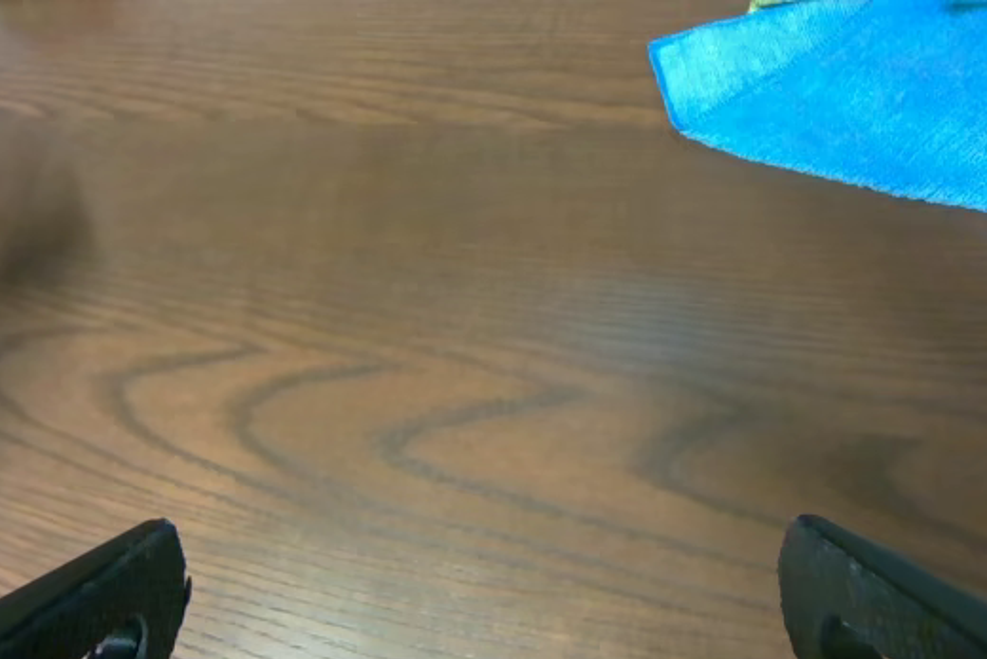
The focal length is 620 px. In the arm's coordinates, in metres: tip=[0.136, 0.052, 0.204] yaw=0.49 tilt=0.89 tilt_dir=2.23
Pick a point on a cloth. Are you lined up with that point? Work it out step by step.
Cloth: pixel (910, 97)
Spot straight below the gripper: (567, 612)
Gap right in the picture ≈ 0.204 m
Gap up in the picture ≈ 0.257 m
Picture right, in the arm's axes = (cos(yaw), sin(yaw)) = (cos(0.49), sin(0.49)) = (0.882, 0.471)
Picture up, in the arm's axes = (-sin(yaw), cos(yaw)) = (-0.471, 0.882)
Move = gap right × picture right + gap up × picture up = 0.204 × (0.882, 0.471) + 0.257 × (-0.471, 0.882) = (0.059, 0.323) m
New position = tip + move = (0.136, 0.052) + (0.059, 0.323) = (0.195, 0.375) m
Length of the move = √(0.059² + 0.323²) = 0.328 m
Lined up (within 0.02 m)? 0.328 ≥ 0.02, so no
